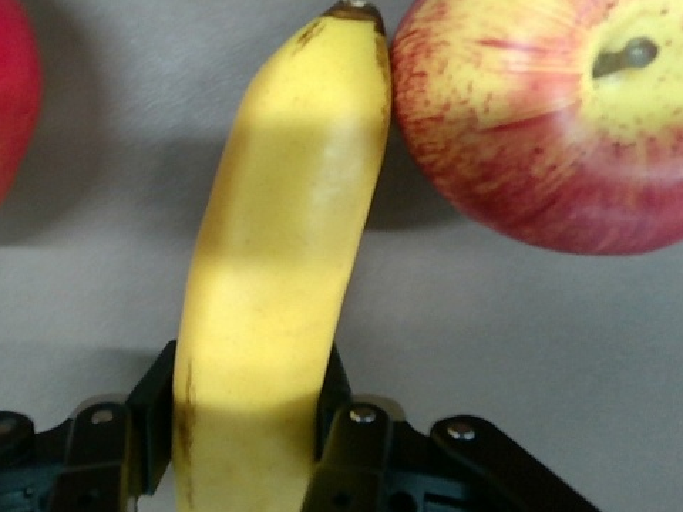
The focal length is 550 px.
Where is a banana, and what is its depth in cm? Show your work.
Position in the image: (302, 155)
Edge pixels: (196, 242), (349, 277)
Apparent span = √((349 - 196)² + (277 - 242)²) = 157 px
Real span ≈ 3.6 cm
Depth = focal length × real span / apparent span = 550 × 3.6 / 157 = 12.6 cm
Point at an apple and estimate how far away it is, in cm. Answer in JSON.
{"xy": [565, 56], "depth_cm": 9.7}
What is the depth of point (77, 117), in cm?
15.6
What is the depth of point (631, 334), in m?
0.167
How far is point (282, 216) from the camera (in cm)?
12.0
